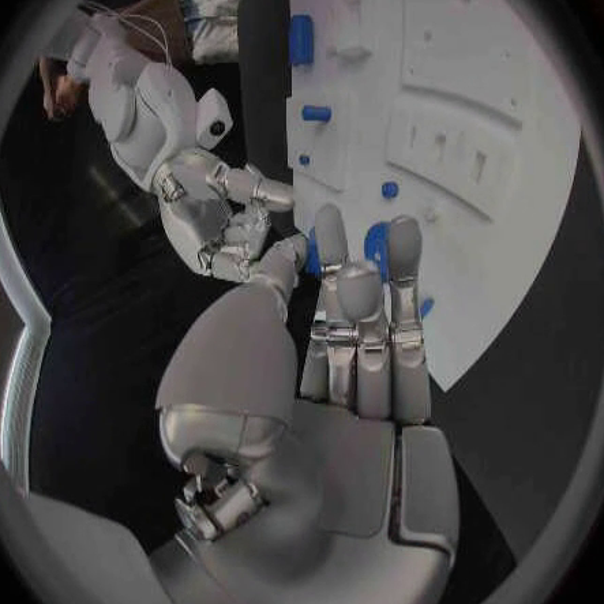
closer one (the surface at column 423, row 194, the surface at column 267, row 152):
The surface at column 423, row 194.
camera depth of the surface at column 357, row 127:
174 mm.
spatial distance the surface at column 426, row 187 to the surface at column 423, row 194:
6 mm.
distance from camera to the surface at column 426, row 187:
141 mm.
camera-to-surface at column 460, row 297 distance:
144 mm.
